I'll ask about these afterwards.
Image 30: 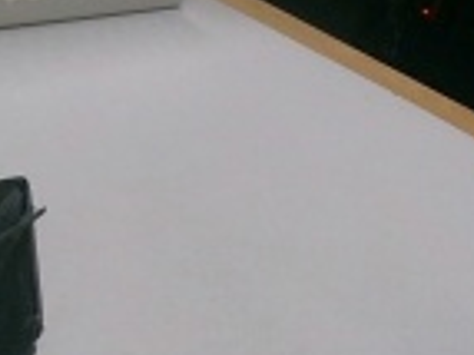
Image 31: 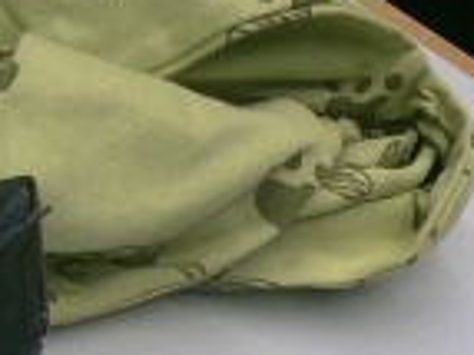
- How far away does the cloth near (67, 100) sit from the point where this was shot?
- Roughly 17.5 centimetres.
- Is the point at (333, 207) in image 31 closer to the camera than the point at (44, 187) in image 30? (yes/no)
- Yes.
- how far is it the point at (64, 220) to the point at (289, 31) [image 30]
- Roughly 35.4 centimetres.
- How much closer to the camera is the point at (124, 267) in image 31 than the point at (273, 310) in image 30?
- 7.1 centimetres.
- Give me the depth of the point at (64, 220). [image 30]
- Roughly 28.6 centimetres.
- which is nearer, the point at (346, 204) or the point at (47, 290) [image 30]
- The point at (47, 290).
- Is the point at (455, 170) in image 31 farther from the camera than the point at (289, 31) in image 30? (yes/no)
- No.
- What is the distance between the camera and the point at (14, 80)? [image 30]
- Roughly 37.1 centimetres.
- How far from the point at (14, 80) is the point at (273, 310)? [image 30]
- Roughly 19.0 centimetres.
